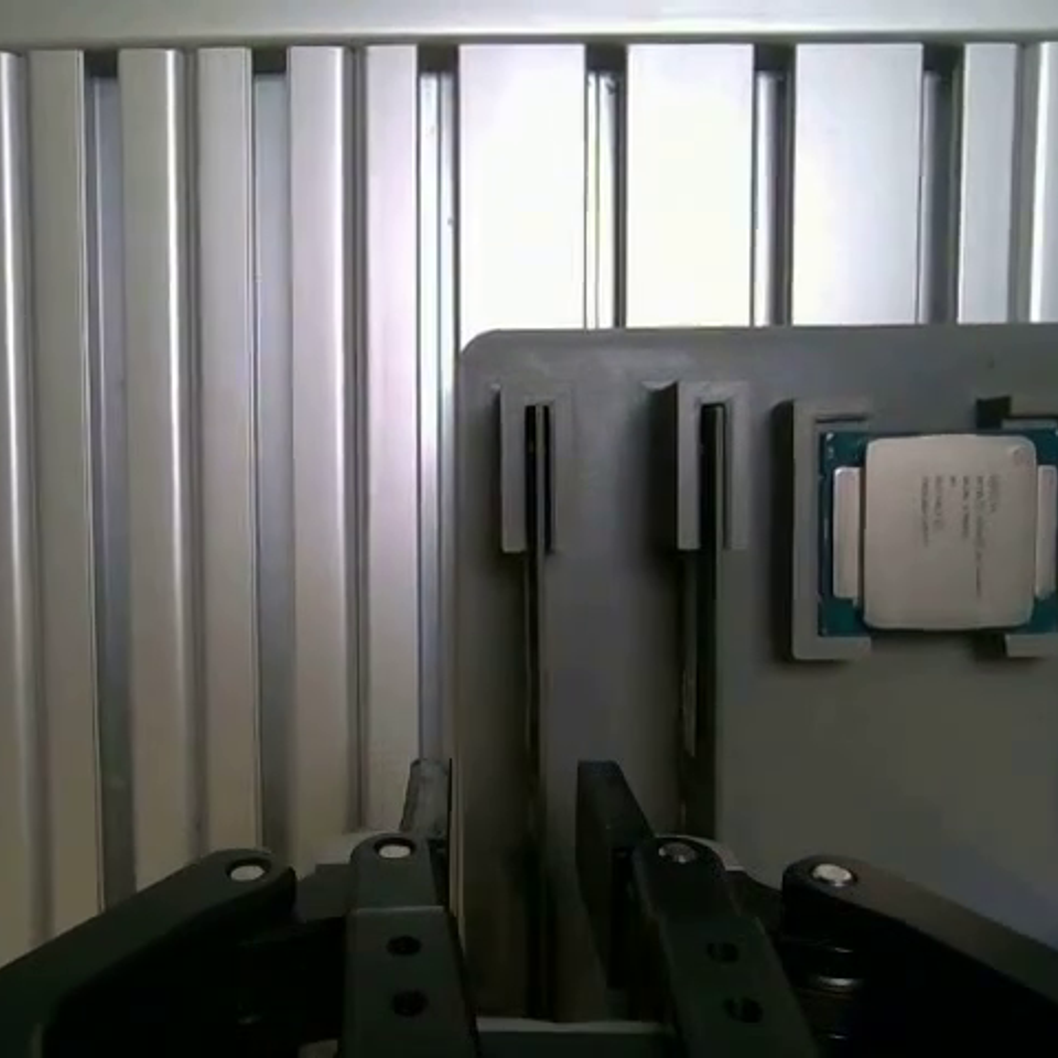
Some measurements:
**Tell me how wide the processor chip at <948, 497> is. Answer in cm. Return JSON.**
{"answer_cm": 3.8}

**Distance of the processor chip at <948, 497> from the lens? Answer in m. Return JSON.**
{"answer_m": 0.186}

